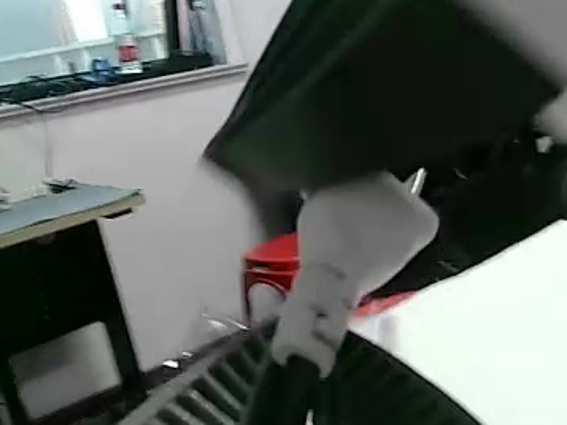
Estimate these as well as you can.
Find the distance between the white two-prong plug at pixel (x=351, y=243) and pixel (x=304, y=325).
approx. 0.016m
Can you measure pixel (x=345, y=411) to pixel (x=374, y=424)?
approx. 0.006m
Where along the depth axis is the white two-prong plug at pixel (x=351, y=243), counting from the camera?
approx. 0.124m
